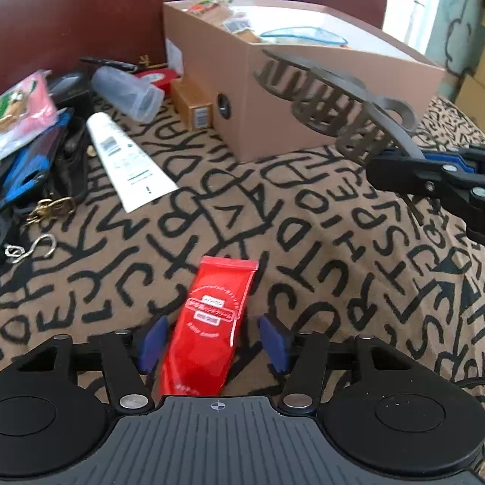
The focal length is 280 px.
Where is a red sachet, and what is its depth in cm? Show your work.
Pixel: (209, 325)
Edge pixels: (177, 320), (238, 336)
Size in pixels = √((238 - 177)² + (336 - 320)²) = 63 px
Actual size ≈ 3.2 cm
Depth = focal length · actual size / size in pixels = 280 · 3.2 / 63 = 14.2 cm
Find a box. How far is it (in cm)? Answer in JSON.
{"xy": [273, 127], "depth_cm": 22.4}
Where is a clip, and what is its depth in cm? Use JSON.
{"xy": [335, 101], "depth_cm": 11.4}
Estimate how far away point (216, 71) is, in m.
0.215
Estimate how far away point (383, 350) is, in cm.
7.6
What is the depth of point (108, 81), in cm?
28.4
